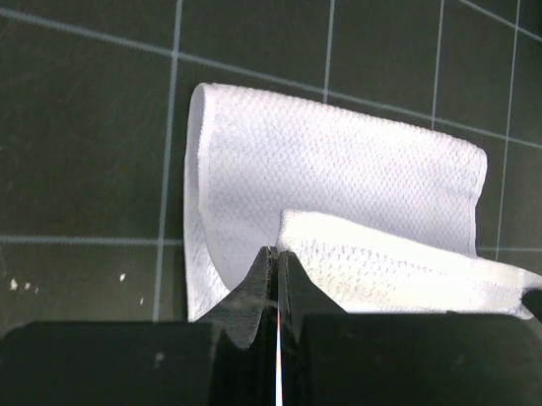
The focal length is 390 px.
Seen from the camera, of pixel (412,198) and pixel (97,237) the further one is pixel (412,198).
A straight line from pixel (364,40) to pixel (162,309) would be 23.4 centimeters long.
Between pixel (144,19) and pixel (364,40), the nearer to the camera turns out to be pixel (144,19).
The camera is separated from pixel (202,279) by 22.7 centimeters.
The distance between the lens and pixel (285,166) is 24.6 centimeters.
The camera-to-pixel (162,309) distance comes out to 22.6 centimeters.
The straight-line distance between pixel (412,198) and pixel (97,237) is 22.0 centimeters.
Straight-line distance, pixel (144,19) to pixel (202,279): 15.0 centimeters.
